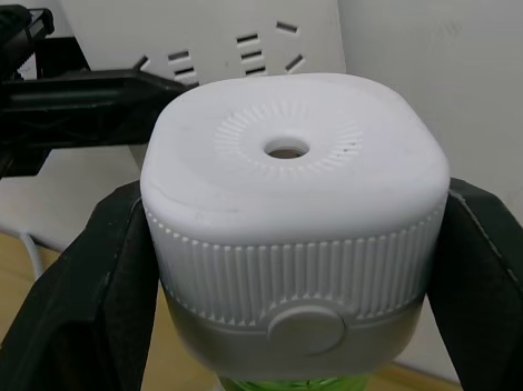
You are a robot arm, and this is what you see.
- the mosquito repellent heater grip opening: 0.05 metres.
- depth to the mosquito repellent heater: 0.07 metres.
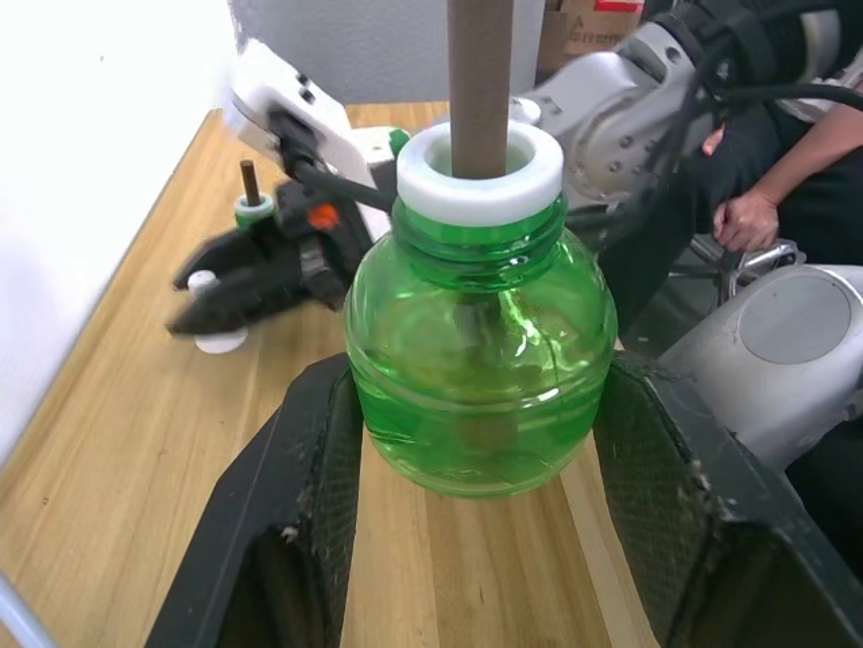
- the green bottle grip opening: 0.04 metres.
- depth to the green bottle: 0.07 metres.
